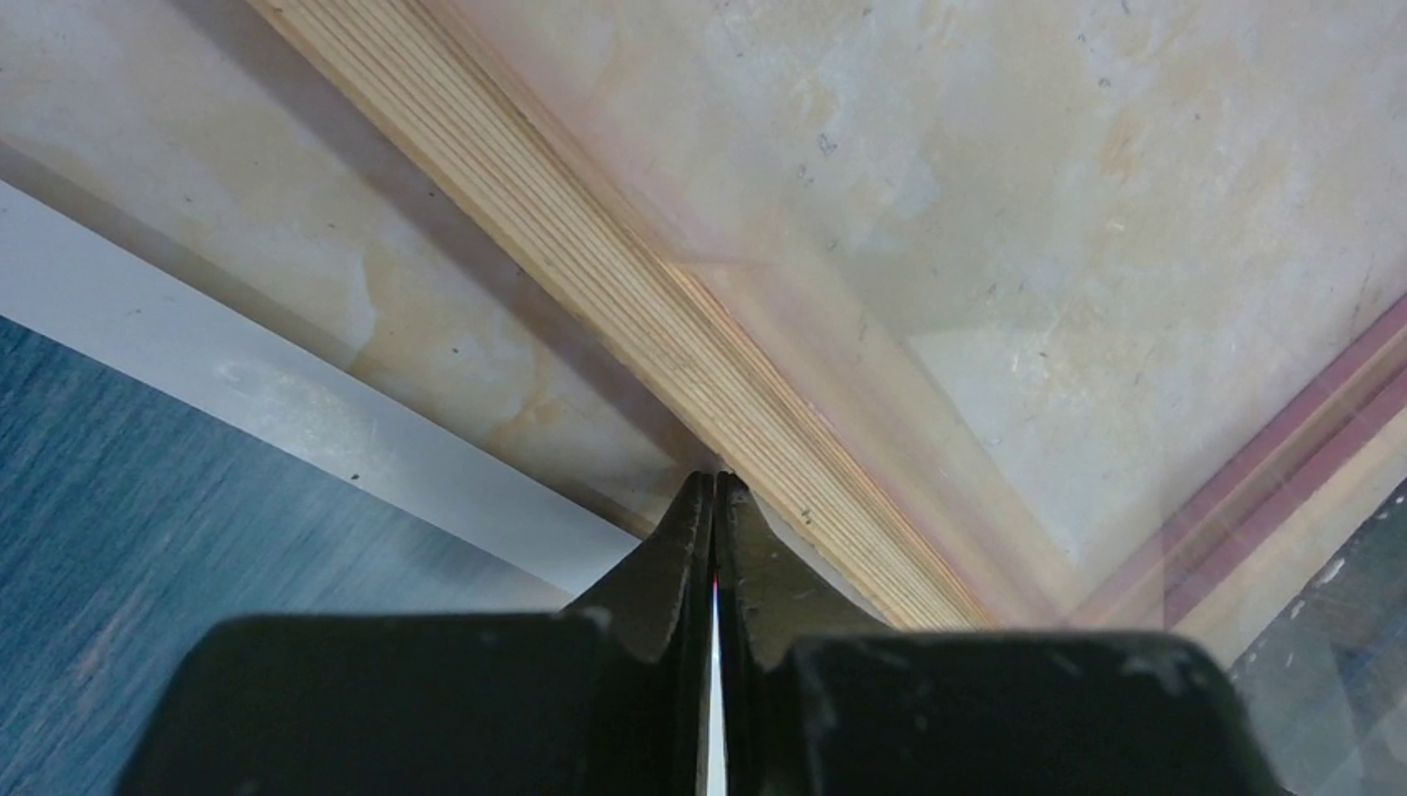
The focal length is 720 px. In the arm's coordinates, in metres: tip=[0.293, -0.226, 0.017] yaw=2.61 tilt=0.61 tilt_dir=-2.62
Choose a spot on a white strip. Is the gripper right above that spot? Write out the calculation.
White strip: at (85, 294)
Where the gripper would land: (710, 484)
Gap right in the picture: about -0.097 m
Gap up in the picture: about 0.049 m
Picture right, in the arm's axes = (cos(yaw), sin(yaw)) = (cos(2.61), sin(2.61)) = (-0.862, 0.507)
Picture up, in the arm's axes = (-sin(yaw), cos(yaw)) = (-0.507, -0.862)
Move = gap right * picture right + gap up * picture up = -0.097 * (-0.862, 0.507) + 0.049 * (-0.507, -0.862) = (0.059, -0.091) m
New position = tip + move = (0.293, -0.226) + (0.059, -0.091) = (0.352, -0.317) m
Distance to move = sqrt(0.059^2 + (-0.091)^2) = 0.108 m
Lined up (within 0.02 m)? 0.108 >= 0.02, so no
